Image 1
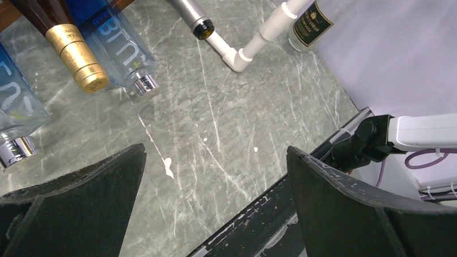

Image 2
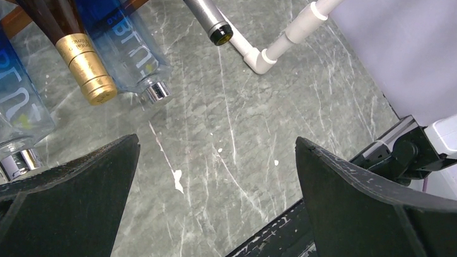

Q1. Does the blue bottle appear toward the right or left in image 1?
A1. Left.

